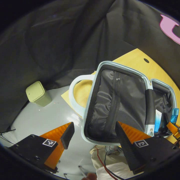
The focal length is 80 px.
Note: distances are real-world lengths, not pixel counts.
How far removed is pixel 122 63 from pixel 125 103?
269 mm

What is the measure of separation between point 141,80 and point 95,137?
11.57 inches

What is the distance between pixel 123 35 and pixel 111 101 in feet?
2.414

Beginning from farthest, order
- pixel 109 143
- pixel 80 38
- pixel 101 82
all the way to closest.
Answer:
pixel 80 38 > pixel 101 82 > pixel 109 143

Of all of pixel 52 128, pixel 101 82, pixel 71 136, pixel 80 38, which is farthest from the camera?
pixel 52 128

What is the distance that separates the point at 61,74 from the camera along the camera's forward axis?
31.30 inches

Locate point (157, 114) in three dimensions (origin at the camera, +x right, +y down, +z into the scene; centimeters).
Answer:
(30.6, 12.7, 24.9)

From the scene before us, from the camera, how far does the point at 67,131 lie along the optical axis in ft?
0.337

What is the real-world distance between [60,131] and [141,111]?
0.796ft

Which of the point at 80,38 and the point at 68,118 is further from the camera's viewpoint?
the point at 68,118

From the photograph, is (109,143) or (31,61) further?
(31,61)

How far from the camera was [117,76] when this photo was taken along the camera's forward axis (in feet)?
0.918

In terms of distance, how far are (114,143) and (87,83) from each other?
0.767ft

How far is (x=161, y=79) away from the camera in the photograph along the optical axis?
391mm

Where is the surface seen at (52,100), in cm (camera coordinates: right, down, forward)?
(-45.1, 14.2, 88.0)

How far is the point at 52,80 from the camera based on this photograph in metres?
0.801

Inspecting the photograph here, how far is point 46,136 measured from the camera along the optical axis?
77 millimetres

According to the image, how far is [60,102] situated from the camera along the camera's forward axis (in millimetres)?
883

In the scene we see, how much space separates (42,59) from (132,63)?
59.0cm

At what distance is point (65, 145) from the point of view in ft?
0.269

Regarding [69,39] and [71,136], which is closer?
[71,136]

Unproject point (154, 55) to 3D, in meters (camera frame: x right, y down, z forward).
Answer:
(0.540, -0.346, 0.458)

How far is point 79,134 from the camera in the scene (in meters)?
0.735
